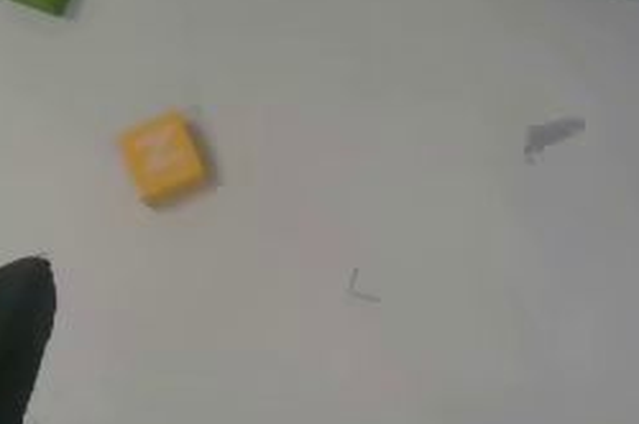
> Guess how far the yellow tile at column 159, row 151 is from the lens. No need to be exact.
About 0.34 meters.
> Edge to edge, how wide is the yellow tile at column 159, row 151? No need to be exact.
About 0.03 meters.
